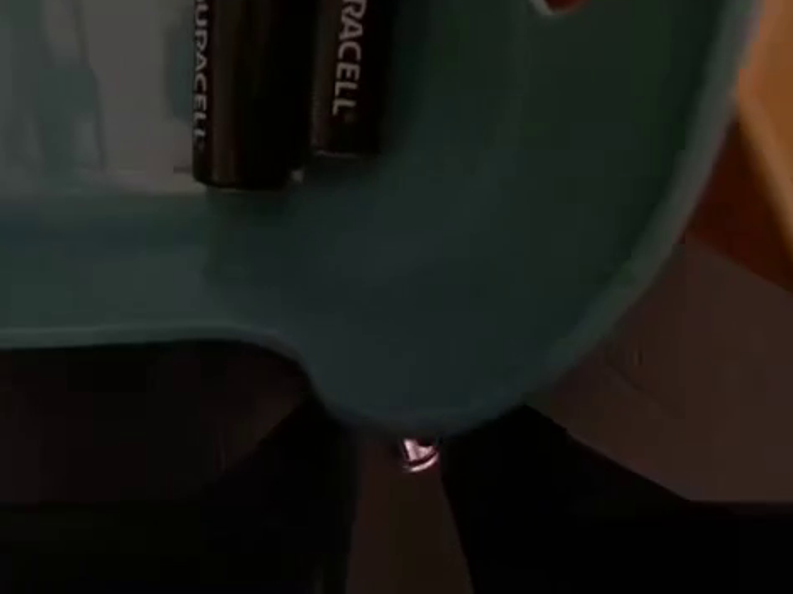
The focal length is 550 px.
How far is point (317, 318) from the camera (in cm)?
6.2
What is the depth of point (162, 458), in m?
0.111
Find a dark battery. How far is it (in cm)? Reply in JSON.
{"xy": [356, 19], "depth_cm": 7.3}
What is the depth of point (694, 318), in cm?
11.6
